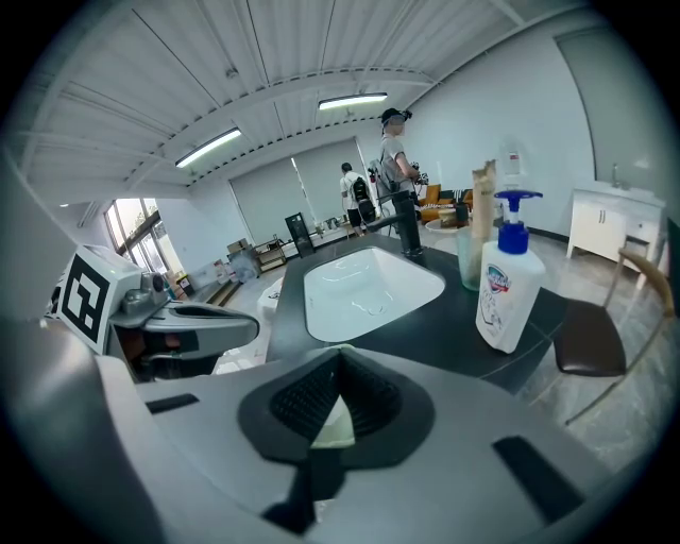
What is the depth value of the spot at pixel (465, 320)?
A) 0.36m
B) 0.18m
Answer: B)
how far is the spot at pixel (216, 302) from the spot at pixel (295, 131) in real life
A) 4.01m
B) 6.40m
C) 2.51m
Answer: A)
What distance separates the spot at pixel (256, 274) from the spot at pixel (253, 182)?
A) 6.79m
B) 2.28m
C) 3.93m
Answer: B)
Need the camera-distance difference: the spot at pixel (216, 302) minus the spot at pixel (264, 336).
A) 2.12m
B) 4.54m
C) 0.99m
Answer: C)
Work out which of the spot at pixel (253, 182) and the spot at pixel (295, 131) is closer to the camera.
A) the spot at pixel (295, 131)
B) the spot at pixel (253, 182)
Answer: A)
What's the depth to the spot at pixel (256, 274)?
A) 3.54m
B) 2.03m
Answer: A)
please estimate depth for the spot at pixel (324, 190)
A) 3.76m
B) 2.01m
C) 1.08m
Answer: A)
